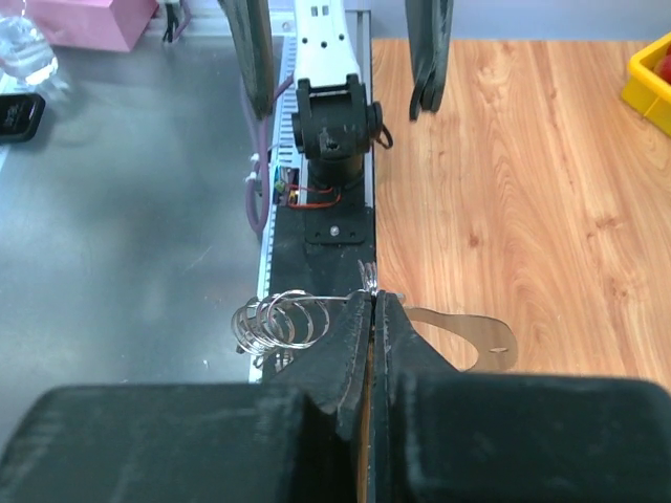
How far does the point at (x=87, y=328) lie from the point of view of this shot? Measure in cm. 49.8 cm
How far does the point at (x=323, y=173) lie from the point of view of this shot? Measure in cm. 51.5 cm
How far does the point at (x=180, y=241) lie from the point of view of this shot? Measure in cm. 53.7 cm
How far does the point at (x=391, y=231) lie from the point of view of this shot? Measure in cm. 53.1 cm
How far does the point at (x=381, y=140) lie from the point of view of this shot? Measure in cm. 57.6 cm
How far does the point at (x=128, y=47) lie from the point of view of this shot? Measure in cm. 66.8 cm
